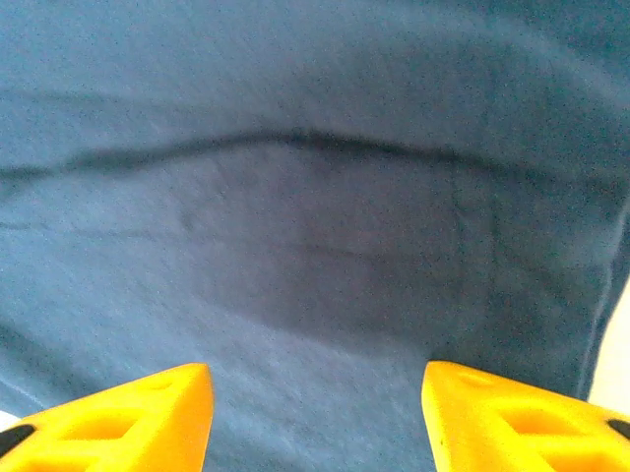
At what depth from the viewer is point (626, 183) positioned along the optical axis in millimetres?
72

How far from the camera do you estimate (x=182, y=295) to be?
117 millimetres

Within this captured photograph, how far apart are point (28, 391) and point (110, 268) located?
0.077 meters

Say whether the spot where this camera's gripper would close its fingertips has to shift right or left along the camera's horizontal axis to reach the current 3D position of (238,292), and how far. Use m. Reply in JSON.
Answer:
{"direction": "left", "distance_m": 0.022}

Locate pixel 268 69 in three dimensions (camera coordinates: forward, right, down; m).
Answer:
(0.090, -0.010, -0.039)

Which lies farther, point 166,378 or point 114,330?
point 114,330

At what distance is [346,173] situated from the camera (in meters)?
0.091

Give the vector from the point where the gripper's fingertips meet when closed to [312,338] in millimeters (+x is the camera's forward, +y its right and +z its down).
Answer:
(13, -1, -7)

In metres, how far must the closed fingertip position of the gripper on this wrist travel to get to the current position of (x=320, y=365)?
0.014

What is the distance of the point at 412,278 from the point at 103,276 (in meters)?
0.098

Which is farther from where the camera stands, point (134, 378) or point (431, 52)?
point (134, 378)

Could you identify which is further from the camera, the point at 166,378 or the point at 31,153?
the point at 31,153

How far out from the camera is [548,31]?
0.072 m

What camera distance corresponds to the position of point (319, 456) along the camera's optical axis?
120 millimetres

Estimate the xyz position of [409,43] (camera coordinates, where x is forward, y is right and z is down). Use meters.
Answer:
(0.079, 0.020, -0.040)

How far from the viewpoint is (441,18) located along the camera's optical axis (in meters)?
0.076

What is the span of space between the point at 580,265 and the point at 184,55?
0.337ft

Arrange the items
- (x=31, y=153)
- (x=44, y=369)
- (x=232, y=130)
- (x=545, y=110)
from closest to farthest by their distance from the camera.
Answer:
1. (x=545, y=110)
2. (x=232, y=130)
3. (x=31, y=153)
4. (x=44, y=369)

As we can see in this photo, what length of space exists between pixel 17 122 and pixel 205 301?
8.2 centimetres

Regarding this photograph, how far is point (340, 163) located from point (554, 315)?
59 mm

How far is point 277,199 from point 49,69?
7.9 cm

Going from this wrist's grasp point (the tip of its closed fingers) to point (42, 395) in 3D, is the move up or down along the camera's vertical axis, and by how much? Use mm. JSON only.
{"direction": "down", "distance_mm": 28}

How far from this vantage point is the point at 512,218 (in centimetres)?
8.2

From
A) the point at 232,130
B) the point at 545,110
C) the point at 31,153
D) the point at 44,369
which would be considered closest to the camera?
the point at 545,110

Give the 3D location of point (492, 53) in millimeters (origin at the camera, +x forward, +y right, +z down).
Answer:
(76, 36, -36)

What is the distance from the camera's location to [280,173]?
96mm

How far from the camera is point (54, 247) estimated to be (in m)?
0.132
